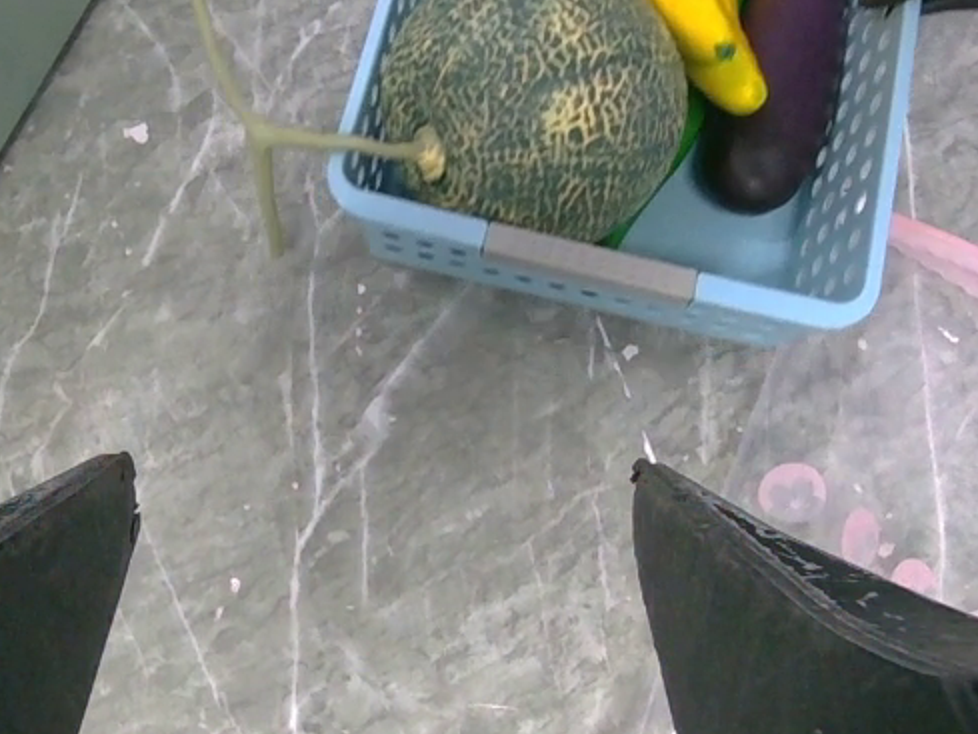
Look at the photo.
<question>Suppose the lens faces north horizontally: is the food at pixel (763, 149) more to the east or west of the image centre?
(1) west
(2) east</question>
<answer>2</answer>
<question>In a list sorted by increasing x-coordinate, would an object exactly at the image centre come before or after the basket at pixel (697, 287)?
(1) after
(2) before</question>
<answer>2</answer>
